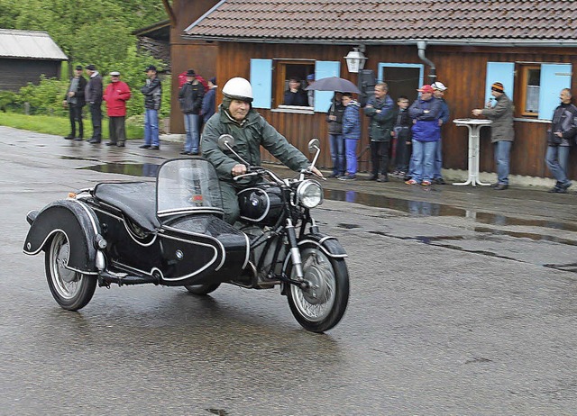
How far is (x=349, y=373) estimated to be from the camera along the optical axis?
20.4 ft

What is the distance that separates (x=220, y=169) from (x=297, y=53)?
14.7 metres

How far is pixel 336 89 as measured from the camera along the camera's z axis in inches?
741

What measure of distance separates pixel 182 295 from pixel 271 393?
2776 millimetres

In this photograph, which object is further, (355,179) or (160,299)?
(355,179)

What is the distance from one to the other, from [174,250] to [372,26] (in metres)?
14.1

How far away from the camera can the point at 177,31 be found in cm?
2770

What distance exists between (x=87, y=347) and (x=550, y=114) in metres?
13.3

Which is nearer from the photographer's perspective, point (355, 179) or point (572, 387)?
point (572, 387)

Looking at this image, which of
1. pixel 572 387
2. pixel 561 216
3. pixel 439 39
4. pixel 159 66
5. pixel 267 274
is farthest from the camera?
pixel 159 66

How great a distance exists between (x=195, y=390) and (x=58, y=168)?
13481 mm

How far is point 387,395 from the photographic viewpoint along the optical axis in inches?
227

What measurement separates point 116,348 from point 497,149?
41.7 ft

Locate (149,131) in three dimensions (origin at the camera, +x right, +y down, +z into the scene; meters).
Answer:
(-3.45, -1.91, 24.44)

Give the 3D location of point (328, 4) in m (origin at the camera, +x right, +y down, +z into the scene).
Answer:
(0.89, -4.53, 21.92)

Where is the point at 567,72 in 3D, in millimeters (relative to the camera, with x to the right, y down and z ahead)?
(5027, -2445, 17797)

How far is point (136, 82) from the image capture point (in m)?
36.9

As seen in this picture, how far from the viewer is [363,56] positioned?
20.6 meters

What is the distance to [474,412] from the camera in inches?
217

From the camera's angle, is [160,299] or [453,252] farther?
[453,252]

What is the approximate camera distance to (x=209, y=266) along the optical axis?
7.00 meters

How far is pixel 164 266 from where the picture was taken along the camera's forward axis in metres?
7.30

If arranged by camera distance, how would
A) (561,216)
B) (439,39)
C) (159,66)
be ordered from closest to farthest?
1. (561,216)
2. (439,39)
3. (159,66)
